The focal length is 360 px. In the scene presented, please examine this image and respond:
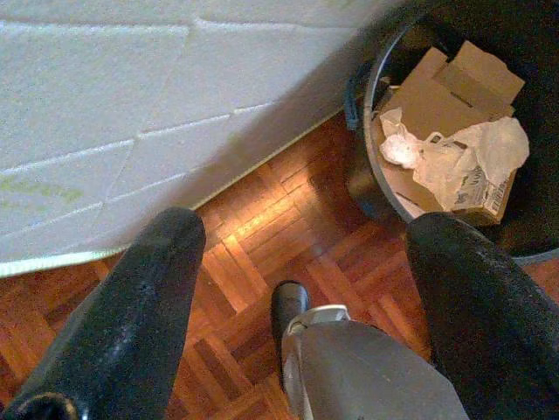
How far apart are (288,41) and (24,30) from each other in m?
0.195

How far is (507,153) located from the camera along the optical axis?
466 mm

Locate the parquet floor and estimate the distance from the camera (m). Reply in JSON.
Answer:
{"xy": [254, 254], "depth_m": 0.630}

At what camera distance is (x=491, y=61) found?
17.23 inches

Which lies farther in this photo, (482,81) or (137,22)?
(482,81)

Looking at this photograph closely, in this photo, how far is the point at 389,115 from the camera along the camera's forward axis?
489mm

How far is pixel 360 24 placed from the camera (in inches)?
14.16

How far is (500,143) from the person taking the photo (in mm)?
469

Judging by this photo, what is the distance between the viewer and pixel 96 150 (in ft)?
0.812

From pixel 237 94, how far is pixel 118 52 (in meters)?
0.142

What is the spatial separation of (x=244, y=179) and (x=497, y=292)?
58.3cm

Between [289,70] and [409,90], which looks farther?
[409,90]

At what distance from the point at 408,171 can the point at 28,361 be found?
700 millimetres

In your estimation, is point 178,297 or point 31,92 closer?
point 178,297

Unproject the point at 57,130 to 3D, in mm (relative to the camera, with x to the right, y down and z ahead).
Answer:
(-128, -45, 204)

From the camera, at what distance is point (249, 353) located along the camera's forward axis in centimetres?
61.8

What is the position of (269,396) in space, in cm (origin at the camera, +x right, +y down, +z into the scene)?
(-1.8, 32.6, 61.7)

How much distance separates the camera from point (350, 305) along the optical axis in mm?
621
